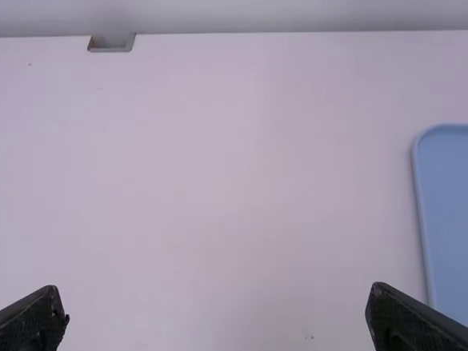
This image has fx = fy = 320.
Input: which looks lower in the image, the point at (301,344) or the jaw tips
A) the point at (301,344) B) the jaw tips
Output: A
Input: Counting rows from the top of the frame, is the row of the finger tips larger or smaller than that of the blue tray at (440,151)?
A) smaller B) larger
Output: B
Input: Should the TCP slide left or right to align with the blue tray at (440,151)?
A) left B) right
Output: B
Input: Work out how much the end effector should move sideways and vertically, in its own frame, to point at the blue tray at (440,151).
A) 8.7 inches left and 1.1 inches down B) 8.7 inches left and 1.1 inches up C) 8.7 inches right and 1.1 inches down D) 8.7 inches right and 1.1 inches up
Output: C
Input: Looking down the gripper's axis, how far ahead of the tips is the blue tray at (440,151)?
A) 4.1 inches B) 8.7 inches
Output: B
